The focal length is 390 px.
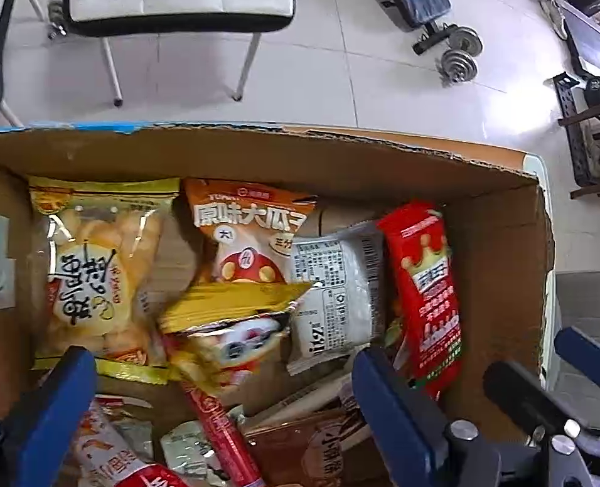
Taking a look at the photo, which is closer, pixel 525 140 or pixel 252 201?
pixel 252 201

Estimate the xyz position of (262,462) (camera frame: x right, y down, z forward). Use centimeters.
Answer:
(-1.8, 13.6, 21.1)

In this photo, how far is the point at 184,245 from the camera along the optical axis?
236 millimetres

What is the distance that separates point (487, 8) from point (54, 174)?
1.968 m

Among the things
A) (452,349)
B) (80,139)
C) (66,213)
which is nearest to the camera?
(80,139)

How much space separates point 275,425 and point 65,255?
0.159m

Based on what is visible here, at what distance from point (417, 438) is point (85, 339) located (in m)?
0.183

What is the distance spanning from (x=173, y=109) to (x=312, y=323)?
871 mm

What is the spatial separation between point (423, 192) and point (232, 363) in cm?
16.6

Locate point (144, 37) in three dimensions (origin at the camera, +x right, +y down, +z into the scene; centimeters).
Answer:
(-41.7, -59.8, 91.7)

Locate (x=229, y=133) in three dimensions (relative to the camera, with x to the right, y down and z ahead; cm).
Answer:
(-2.8, -4.5, 14.9)

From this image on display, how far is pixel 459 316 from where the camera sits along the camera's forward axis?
0.935ft

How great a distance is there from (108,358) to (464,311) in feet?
0.838

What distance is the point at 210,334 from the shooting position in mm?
200

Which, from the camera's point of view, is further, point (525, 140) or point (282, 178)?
point (525, 140)

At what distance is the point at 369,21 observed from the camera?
46.09 inches

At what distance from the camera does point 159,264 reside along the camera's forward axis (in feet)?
0.758

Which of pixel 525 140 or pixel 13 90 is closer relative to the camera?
pixel 13 90

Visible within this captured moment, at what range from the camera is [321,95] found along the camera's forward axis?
1.079 metres

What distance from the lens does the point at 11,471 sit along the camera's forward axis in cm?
5.2

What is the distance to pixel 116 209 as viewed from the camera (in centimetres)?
19.0

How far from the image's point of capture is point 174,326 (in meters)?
0.197

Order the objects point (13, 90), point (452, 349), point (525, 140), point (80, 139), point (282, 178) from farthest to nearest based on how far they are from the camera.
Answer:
1. point (525, 140)
2. point (13, 90)
3. point (452, 349)
4. point (282, 178)
5. point (80, 139)
